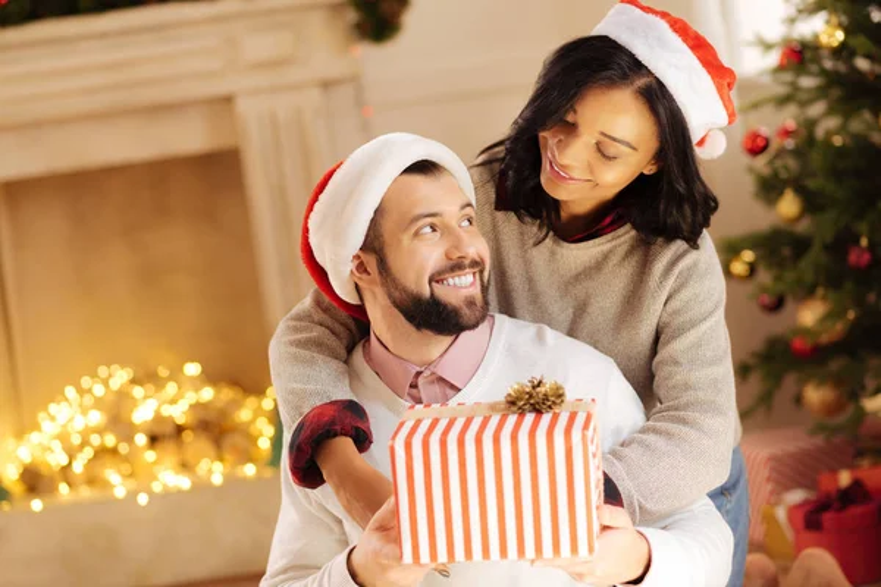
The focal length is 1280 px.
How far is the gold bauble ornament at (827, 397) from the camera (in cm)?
322.5
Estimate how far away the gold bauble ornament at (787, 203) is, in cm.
320.3
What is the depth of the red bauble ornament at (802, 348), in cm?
323.0
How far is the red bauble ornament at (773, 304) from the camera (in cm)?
334.4
